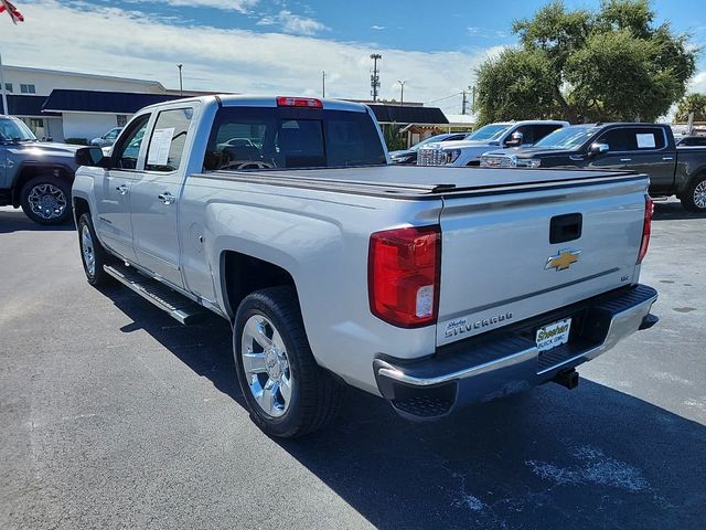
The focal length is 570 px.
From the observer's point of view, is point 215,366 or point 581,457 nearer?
point 581,457

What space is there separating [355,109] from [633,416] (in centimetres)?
336

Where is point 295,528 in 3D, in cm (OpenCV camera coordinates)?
(-27, 122, 265)

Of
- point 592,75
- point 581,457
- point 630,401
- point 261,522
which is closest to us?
point 261,522

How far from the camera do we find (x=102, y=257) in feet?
21.0

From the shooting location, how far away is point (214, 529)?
263 cm

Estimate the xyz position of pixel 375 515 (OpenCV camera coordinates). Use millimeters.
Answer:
(108, 1198, 2746)

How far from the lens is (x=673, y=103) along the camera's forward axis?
107 feet

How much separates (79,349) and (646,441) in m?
4.27

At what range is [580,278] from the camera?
10.5ft

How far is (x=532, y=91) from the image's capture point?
3256 centimetres

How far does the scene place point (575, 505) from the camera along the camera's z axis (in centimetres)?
280

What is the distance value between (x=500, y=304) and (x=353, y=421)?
4.59 feet

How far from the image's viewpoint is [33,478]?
118 inches

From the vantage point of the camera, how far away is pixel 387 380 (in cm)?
248

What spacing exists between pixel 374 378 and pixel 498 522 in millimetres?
909

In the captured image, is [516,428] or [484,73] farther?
[484,73]

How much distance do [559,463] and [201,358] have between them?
9.19 feet

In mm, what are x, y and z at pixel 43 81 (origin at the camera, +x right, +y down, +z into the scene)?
(-28580, -16965, 52906)

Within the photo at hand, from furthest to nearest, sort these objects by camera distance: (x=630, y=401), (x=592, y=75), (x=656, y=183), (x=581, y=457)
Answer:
(x=592, y=75), (x=656, y=183), (x=630, y=401), (x=581, y=457)

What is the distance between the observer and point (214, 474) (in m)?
3.06

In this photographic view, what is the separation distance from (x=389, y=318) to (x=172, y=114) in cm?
310

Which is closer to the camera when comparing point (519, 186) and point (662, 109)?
point (519, 186)
